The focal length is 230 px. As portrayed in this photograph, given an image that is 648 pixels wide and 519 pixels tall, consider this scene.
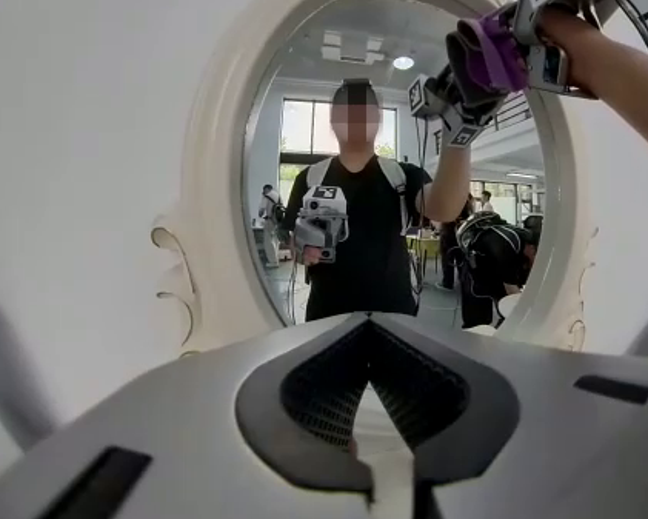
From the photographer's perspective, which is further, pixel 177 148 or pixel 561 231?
pixel 561 231

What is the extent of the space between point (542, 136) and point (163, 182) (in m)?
0.518

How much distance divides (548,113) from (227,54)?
44.9 centimetres

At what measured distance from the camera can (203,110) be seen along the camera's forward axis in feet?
0.578

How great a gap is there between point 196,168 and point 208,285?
4.09 inches

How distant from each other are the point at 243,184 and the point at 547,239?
43.4 cm

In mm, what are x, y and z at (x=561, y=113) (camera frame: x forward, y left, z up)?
(188, -349, 201)

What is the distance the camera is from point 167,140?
184mm

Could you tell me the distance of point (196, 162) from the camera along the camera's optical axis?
187 millimetres

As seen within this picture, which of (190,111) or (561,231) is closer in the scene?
(190,111)

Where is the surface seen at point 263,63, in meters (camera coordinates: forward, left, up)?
(0.180, 0.069, 0.187)

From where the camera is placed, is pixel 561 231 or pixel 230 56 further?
pixel 561 231

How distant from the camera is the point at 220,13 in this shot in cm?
15.2

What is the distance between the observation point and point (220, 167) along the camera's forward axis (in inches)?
7.49

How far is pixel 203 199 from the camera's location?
7.63 inches

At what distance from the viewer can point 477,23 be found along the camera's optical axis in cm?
16.9

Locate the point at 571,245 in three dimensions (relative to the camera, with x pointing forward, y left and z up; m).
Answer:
(0.229, -0.358, -0.002)

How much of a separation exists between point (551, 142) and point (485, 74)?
160 millimetres

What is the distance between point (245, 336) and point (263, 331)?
0.019 meters

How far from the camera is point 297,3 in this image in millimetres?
152

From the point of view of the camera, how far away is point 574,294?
0.823 ft
